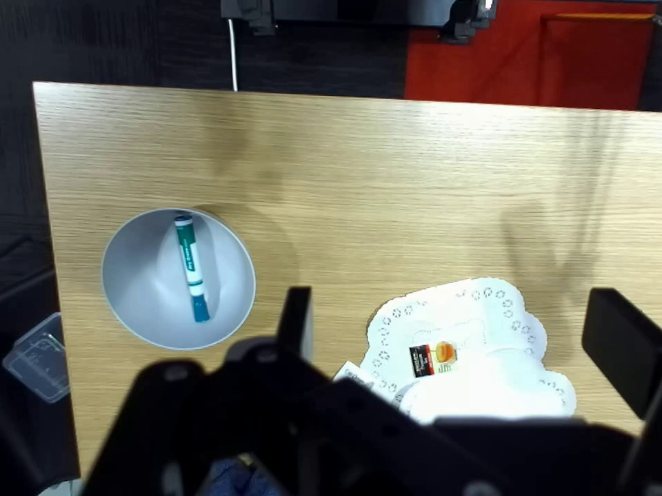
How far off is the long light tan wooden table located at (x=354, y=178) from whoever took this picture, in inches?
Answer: 24.0 in
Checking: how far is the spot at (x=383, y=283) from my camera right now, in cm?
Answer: 64.7 cm
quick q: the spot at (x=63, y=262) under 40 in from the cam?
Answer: yes
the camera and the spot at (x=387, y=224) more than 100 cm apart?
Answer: no
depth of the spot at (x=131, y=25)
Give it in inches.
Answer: 49.7 in
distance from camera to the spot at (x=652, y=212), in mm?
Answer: 622 mm
